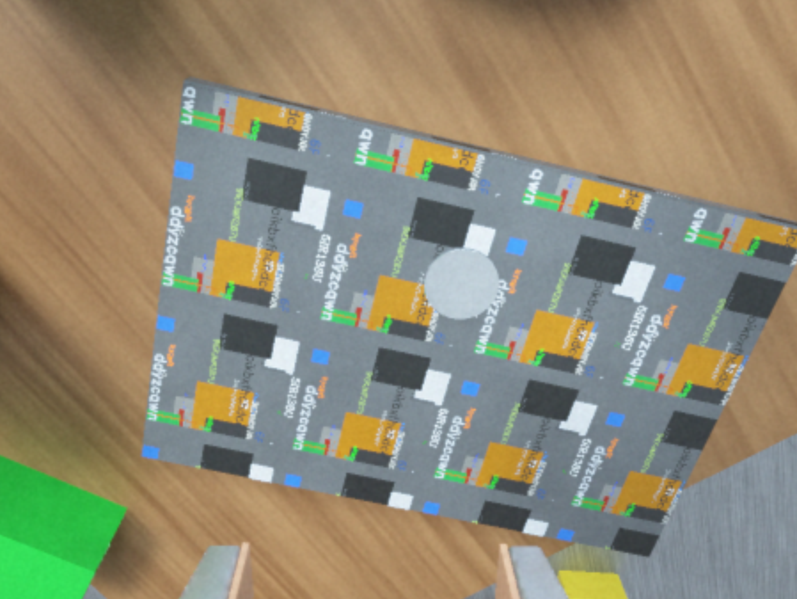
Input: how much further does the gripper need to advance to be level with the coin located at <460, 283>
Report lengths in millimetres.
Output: I'd say 146 millimetres.
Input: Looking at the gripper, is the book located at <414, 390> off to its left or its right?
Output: Right for the book located at <414, 390>.
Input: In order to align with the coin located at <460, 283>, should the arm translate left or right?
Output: Right!
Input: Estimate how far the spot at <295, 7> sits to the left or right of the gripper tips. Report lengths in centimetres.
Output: 2.4 centimetres left.
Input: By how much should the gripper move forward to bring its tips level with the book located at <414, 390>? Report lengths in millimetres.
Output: Approximately 149 millimetres.
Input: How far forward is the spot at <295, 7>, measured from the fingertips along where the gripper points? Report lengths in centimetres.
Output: Looks like 15.6 centimetres.
